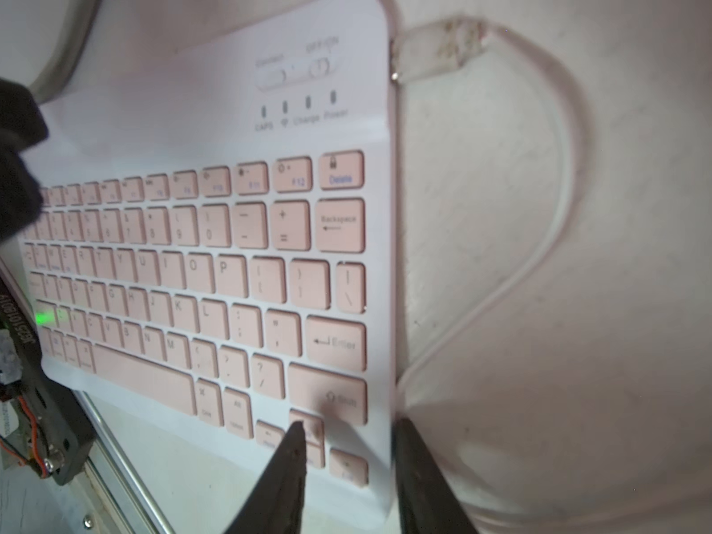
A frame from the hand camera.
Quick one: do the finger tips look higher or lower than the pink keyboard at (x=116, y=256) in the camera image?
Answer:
Lower.
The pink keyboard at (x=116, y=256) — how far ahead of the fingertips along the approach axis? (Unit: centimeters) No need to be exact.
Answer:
Roughly 7 cm.
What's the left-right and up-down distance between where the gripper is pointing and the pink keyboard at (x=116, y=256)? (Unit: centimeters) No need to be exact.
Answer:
Left 12 cm, then up 3 cm.
